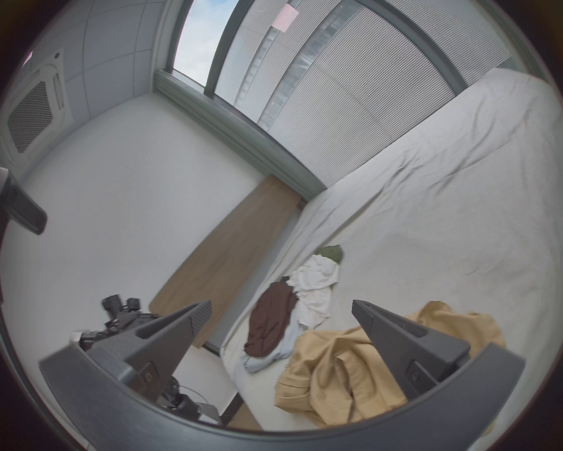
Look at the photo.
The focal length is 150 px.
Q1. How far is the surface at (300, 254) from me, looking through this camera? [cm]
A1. 81.5

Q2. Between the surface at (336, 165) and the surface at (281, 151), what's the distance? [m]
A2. 0.493

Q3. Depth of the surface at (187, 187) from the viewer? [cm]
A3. 107.8

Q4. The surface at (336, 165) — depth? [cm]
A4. 123.4

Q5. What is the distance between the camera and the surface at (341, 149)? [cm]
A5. 112.0

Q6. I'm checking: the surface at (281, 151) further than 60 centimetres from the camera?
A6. yes

